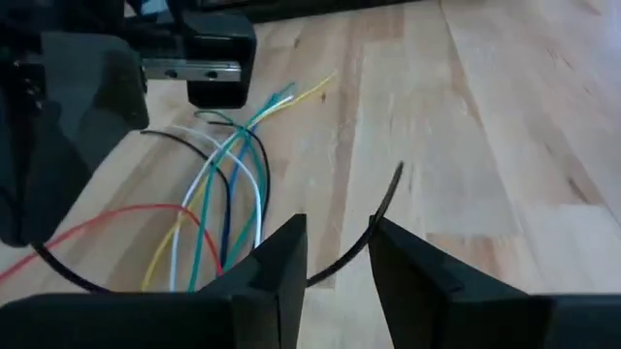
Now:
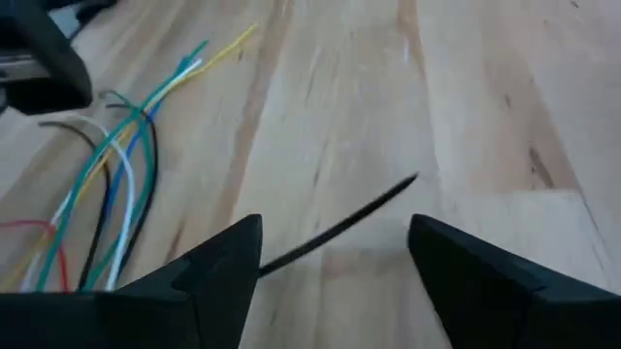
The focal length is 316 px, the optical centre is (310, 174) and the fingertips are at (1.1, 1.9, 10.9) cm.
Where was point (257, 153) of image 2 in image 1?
[356, 168]
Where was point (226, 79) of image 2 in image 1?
[315, 113]
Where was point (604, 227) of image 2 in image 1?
out of view
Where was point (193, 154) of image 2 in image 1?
[298, 165]
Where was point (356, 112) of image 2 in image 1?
[432, 146]
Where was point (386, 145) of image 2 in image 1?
[460, 170]
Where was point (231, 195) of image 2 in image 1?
[341, 196]
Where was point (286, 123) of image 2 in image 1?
[376, 149]
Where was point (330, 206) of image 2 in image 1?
[426, 209]
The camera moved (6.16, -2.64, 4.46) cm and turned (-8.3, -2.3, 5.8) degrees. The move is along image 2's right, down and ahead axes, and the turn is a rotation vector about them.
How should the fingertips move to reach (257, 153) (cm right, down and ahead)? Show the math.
Same point in image 1: (356, 168)
Lens distortion: small
Without the rotation = (356, 168) rotated by (8.3, 2.3, -5.8) degrees = (367, 116)
Parallax in x = 367 − 257 = 110 px
Pixels from centre = 367 − 310 = 57 px
Depth = (focal length × move right − pixels from centre × move ahead) ÷ parallax = (316 × 6.16 − 57 × 4.46) ÷ 110 = (1946.56 − 254.22) ÷ 110 = 1692.34 ÷ 110 = 15.4 cm
Right of the camera = (x − centre x) × depth ÷ focal length = (257 − 310) × 15.4 ÷ 316 = -2.6 cm
Down from the camera = (y − centre y) × depth ÷ focal length = (153 − 174) × 15.4 ÷ 316 = -1.0 cm
From the fingertips = (right, down, depth) − fingertips = (-2.6, -1.0, 15.4) − (1.1, 1.9, 10.9) = (-3.7, -2.9, 4.5) cm
Would the fingertips close on that exact spot? no
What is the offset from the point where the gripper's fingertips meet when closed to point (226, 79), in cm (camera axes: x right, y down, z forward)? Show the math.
Same point in image 1: (315, 113)
Lens distortion: small
Without the rotation = (315, 113) rotated by (8.3, 2.3, -5.8) degrees = (319, 63)
Parallax in x = 319 − 226 = 93 px
Pixels from centre = 319 − 310 = 9 px
Depth = (focal length × move right − pixels from centre × move ahead) ÷ parallax = (316 × 6.16 − 9 × 4.46) ÷ 93 = (1946.56 − 40.14) ÷ 93 = 1906.42 ÷ 93 = 20.5 cm
Right of the camera = (x − centre x) × depth ÷ focal length = (226 − 310) × 20.5 ÷ 316 = -5.4 cm
Down from the camera = (y − centre y) × depth ÷ focal length = (79 − 174) × 20.5 ÷ 316 = -6.2 cm
From the fingertips = (right, down, depth) − fingertips = (-5.4, -6.2, 20.5) − (1.1, 1.9, 10.9) = (-6.5, -8.1, 9.6) cm
Would the fingertips close on that exact spot? no
